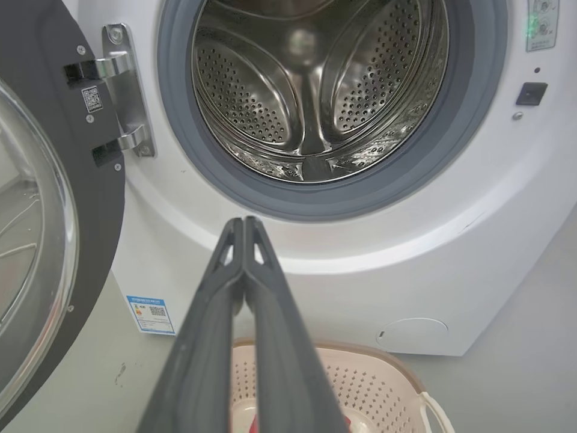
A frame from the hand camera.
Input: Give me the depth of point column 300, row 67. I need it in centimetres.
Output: 64.0
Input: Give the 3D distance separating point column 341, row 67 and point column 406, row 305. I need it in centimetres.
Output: 49.5
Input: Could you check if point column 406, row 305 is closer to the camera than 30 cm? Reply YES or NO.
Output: NO
